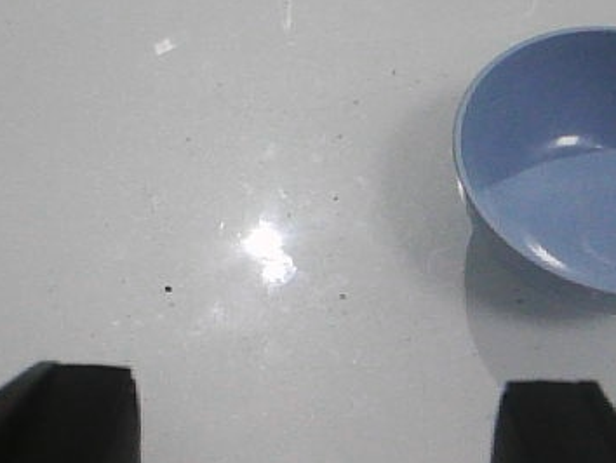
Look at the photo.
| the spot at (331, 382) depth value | 35.6 centimeters |
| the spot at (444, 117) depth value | 42.8 centimeters |
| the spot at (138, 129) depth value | 43.0 centimeters |
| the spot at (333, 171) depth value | 41.2 centimeters |
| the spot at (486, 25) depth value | 45.8 centimeters |
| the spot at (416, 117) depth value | 42.8 centimeters |
